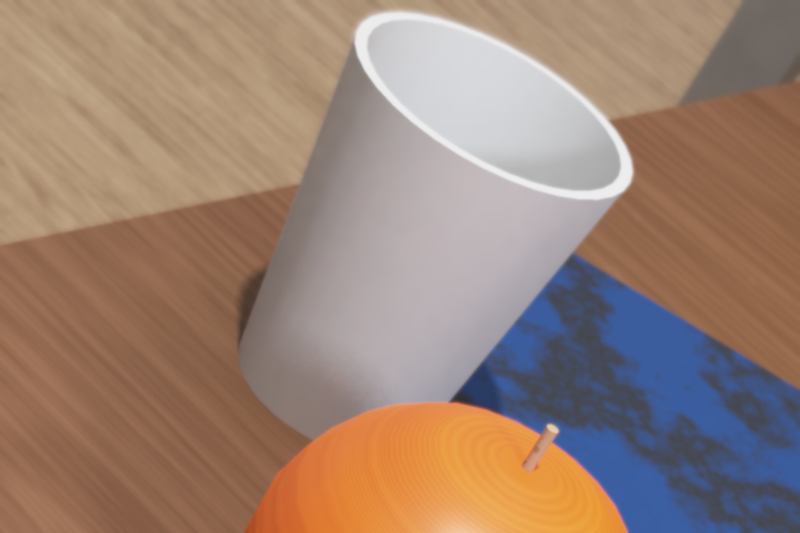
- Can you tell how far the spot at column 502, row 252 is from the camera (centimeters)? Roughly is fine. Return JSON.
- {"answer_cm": 49}
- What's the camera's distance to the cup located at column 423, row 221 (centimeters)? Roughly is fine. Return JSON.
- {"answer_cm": 49}
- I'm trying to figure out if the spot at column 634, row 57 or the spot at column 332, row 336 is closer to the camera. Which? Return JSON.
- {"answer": "spot at column 332, row 336"}
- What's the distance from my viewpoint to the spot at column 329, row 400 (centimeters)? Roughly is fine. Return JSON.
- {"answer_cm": 52}
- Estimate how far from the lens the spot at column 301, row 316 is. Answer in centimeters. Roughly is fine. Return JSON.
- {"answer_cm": 51}
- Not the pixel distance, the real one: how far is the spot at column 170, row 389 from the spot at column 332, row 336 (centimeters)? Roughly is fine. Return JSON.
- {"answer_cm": 4}
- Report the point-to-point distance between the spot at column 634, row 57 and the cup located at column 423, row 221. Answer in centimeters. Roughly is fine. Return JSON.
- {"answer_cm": 306}
